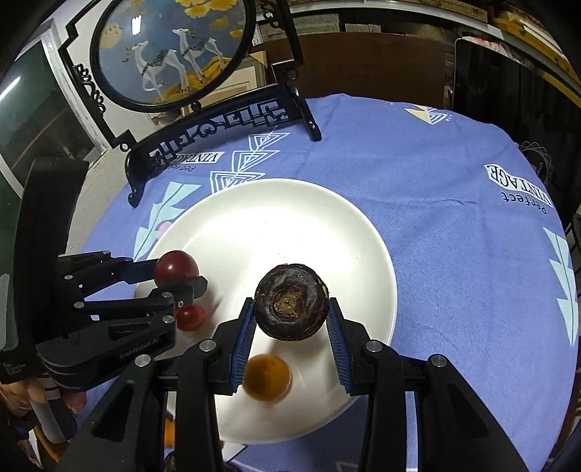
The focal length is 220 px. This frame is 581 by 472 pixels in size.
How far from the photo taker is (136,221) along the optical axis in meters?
0.337

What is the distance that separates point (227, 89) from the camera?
0.944 meters

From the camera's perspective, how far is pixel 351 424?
128 mm

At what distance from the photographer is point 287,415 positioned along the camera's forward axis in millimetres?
132

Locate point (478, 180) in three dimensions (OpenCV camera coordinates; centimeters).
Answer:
(25.1, -8.9, 21.3)

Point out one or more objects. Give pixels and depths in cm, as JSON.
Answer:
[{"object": "white plate", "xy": [367, 232], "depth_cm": 18.6}]

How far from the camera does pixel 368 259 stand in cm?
18.1

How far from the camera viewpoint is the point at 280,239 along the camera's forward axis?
230mm

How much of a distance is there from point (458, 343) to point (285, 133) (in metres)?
0.404

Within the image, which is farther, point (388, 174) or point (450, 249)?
point (388, 174)

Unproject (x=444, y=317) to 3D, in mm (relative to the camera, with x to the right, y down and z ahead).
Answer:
(133, 61, 155)

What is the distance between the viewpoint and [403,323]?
0.164 m

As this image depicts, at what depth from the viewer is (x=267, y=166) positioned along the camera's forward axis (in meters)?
0.322

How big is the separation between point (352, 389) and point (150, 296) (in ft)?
0.430

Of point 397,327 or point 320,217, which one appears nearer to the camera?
point 397,327

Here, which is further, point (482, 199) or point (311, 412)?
point (482, 199)

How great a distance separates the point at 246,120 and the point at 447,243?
380 mm
